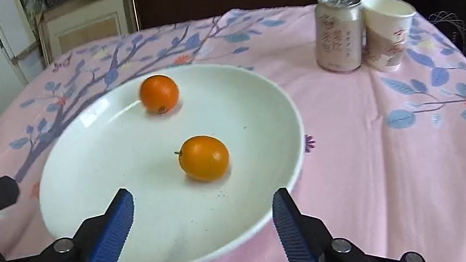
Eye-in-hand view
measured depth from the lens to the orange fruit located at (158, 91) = 291mm
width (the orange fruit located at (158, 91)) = 45mm
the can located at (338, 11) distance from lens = 262mm
